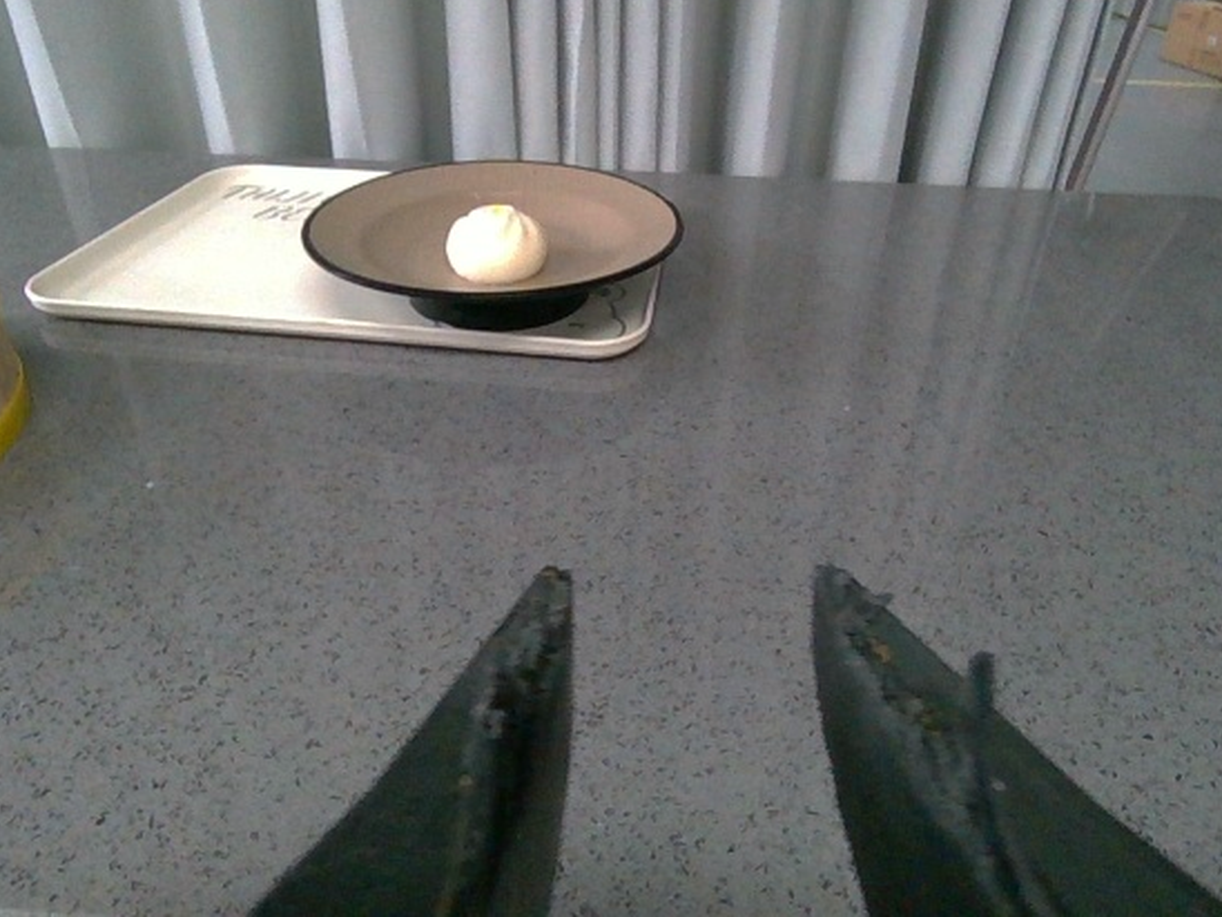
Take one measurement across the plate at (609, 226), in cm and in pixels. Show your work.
Actual size ≈ 20.9 cm
Edges: (304, 245), (676, 245)
Size in pixels = 676 − 304 = 372 px
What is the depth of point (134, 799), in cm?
25.8
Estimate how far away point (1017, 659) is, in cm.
30.9
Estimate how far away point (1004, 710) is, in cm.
29.0
